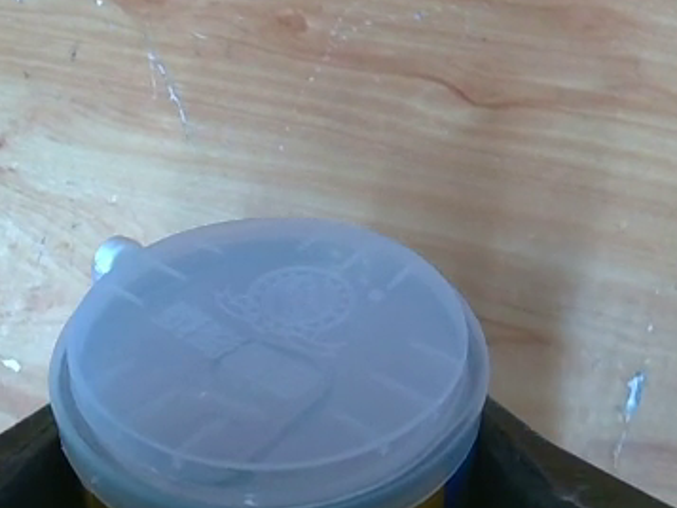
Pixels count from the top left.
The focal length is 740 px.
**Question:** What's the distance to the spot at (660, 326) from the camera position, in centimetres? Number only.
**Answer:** 20.0

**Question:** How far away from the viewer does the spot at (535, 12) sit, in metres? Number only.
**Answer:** 0.210

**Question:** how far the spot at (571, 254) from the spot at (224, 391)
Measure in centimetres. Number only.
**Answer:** 13.3

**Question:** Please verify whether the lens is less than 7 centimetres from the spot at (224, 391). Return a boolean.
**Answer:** false

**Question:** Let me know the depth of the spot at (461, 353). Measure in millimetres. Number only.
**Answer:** 105

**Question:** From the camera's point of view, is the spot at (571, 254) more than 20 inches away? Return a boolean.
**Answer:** false

